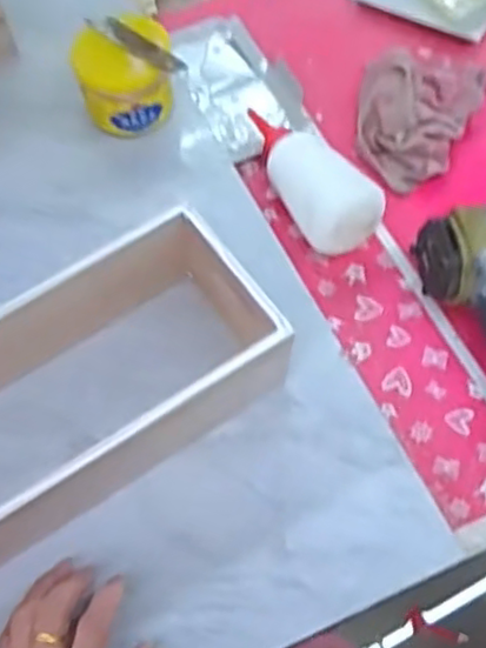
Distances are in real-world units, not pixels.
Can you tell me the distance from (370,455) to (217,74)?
1.296 feet

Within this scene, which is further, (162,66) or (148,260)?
(162,66)

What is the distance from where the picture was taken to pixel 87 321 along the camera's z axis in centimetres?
55.5

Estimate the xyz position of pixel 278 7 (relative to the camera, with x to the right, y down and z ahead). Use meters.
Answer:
(0.033, -0.308, 0.785)

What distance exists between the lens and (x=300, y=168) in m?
0.62

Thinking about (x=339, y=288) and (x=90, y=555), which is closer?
(x=90, y=555)

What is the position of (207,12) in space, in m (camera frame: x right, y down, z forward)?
(-0.036, -0.299, 0.768)

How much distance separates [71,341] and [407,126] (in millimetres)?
336

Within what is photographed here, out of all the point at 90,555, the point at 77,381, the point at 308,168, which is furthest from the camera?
the point at 308,168

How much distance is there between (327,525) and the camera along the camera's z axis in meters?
0.52

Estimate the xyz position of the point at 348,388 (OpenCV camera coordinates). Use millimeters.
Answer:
(78, 49, 567)

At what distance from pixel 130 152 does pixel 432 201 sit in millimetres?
261

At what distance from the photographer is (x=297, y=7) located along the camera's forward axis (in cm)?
78.5

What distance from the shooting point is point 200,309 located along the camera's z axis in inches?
23.33

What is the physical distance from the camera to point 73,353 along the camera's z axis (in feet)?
1.84

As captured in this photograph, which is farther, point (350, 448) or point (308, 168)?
point (308, 168)

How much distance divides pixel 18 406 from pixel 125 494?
0.339 feet

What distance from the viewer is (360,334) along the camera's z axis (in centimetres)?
60.3

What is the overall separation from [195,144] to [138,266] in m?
0.18

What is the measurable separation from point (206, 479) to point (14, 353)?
0.16 meters

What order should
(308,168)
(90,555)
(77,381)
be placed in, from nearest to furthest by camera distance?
1. (90,555)
2. (77,381)
3. (308,168)

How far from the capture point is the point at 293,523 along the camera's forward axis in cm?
51.5

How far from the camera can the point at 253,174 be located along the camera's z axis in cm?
67.5
